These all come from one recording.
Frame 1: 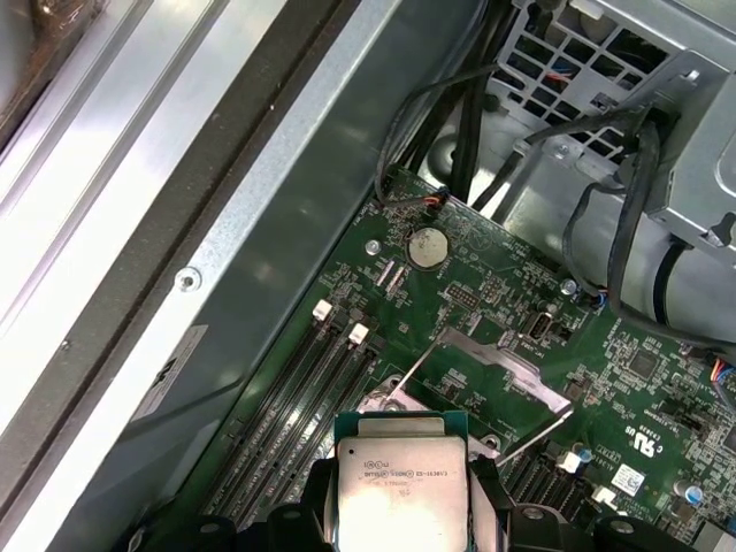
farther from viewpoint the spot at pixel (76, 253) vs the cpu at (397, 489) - the spot at pixel (76, 253)
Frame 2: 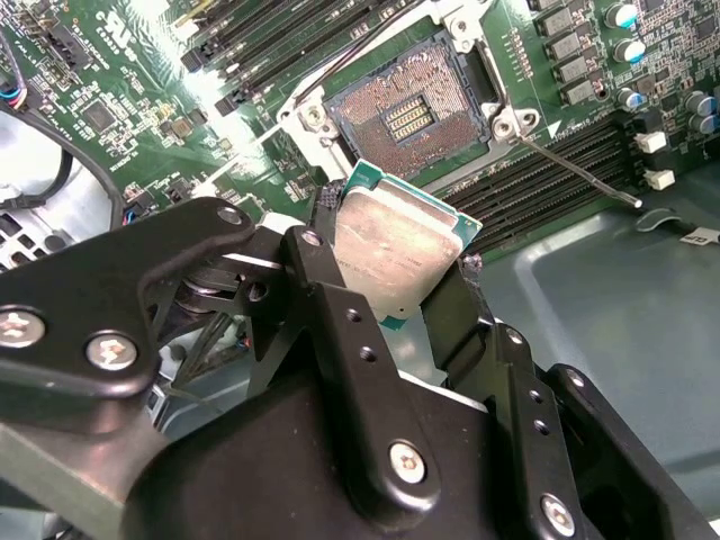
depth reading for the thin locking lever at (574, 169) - 17.2 centimeters
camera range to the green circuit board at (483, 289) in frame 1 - 23.1 centimeters
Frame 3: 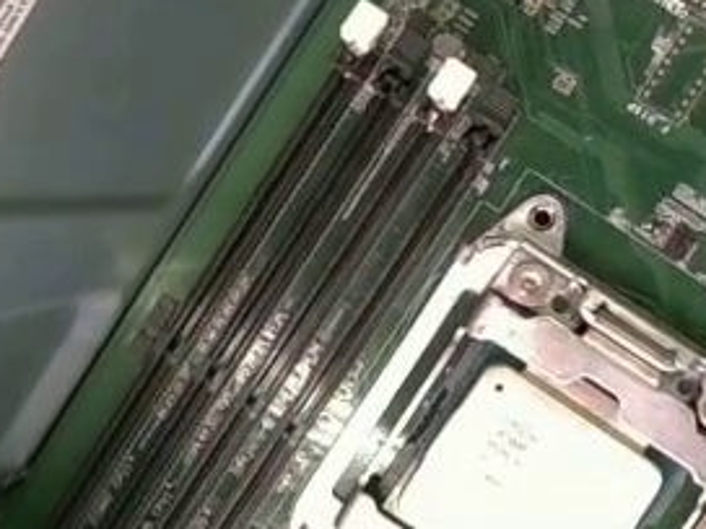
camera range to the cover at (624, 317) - 20.4 centimeters
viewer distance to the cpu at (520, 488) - 20.7 centimeters
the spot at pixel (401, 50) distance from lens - 19.6 centimeters
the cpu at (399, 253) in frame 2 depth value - 14.8 centimeters
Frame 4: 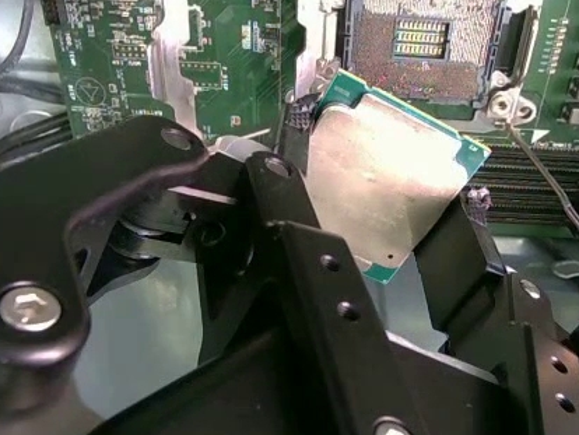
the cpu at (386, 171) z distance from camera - 14.3 centimeters
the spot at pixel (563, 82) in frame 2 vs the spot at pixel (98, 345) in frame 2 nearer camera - the spot at pixel (98, 345) in frame 2
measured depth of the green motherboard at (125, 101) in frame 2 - 19.7 centimeters
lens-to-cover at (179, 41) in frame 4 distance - 21.7 centimeters
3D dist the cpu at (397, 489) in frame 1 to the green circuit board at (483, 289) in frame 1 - 11.6 centimeters
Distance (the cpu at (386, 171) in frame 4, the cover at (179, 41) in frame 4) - 11.5 centimeters
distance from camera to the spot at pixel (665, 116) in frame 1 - 17.3 centimeters
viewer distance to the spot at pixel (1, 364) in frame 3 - 19.2 centimeters
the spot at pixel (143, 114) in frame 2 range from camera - 20.0 centimeters
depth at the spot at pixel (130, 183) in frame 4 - 9.6 centimeters
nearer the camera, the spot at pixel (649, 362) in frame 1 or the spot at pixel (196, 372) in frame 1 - the spot at pixel (196, 372) in frame 1
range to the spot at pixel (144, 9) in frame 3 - 14.7 centimeters
